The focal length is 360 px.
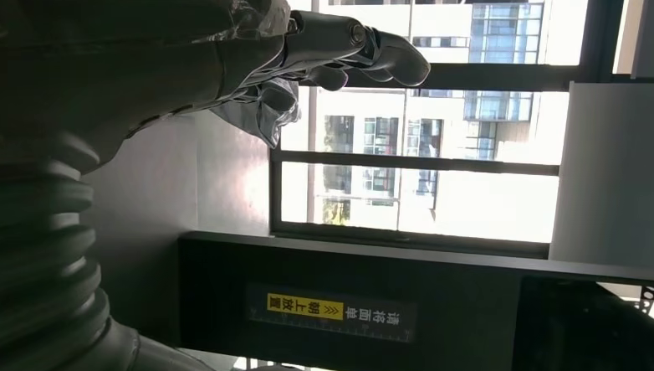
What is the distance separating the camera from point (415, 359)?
37.3 centimetres

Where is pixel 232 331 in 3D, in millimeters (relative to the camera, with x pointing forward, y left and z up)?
(414, 108, -166)

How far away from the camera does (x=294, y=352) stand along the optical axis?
1.316 ft

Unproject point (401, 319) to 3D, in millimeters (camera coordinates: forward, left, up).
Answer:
(371, -78, -139)

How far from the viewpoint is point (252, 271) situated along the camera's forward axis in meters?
0.402

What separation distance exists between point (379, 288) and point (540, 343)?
0.544 feet

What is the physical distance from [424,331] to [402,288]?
50 mm

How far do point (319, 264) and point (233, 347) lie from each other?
145mm

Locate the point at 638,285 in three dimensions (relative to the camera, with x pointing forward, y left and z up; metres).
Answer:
(0.324, -0.292, -0.094)

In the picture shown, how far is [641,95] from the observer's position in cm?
158.2

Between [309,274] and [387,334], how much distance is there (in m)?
0.103

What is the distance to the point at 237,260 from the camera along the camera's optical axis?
0.404 meters

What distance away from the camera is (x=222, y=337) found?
418 mm

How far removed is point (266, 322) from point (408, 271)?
0.552ft

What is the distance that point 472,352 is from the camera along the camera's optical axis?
1.180ft

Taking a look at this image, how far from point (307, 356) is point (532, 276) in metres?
0.249

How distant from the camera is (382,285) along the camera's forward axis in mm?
373

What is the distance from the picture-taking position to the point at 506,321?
1.147 feet
